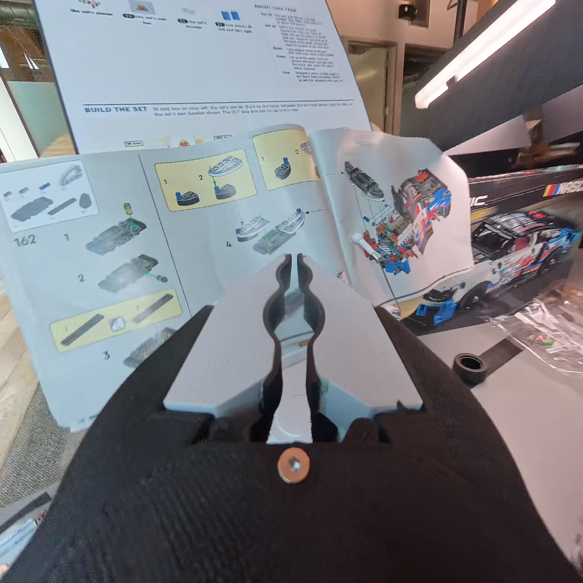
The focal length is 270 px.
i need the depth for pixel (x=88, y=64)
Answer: 8 inches
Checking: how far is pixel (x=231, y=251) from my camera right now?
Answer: 9 inches
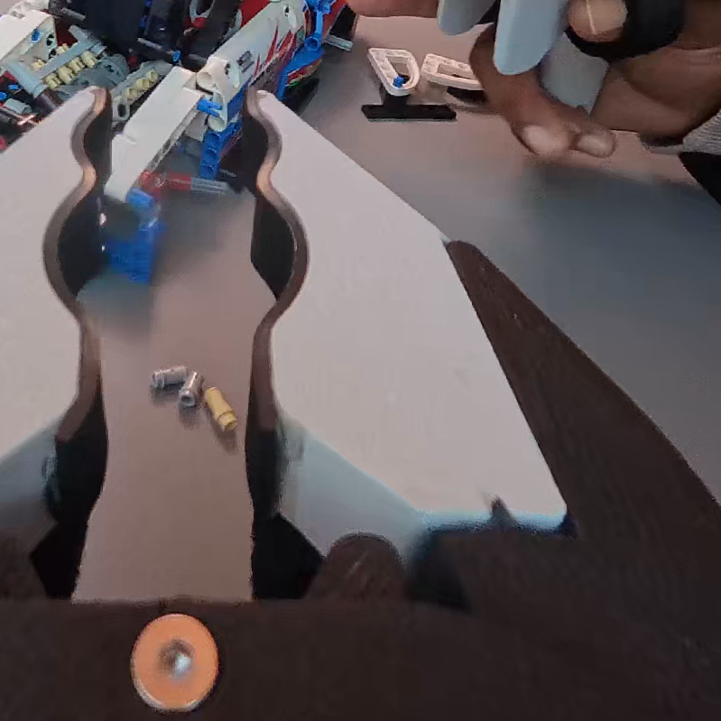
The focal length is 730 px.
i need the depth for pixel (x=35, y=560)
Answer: 7 inches
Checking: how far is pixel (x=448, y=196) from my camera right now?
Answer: 13 inches
